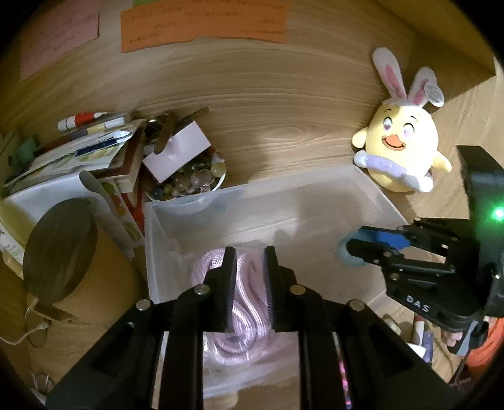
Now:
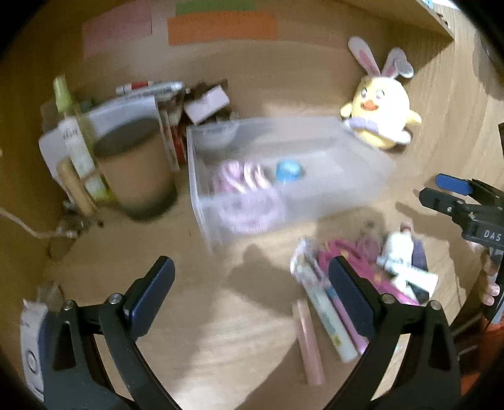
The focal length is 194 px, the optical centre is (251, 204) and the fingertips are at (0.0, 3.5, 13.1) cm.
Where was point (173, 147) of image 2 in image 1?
[131, 219]
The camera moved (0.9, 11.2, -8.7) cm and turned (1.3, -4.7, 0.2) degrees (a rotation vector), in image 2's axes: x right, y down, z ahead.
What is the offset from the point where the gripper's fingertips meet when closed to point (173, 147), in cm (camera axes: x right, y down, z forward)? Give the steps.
Same point in image 1: (131, 219)
Lens distortion: too large to triangulate
Estimated depth ~ 28.4 cm
Right of the camera ~ -12.6 cm
Down from the camera ~ -9.1 cm
Offset = (right, down, depth) - fingertips = (-12.6, -9.1, 28.4) - (0.0, 3.5, 13.1) = (-12.6, -12.6, 15.3) cm
Between the fingers? no
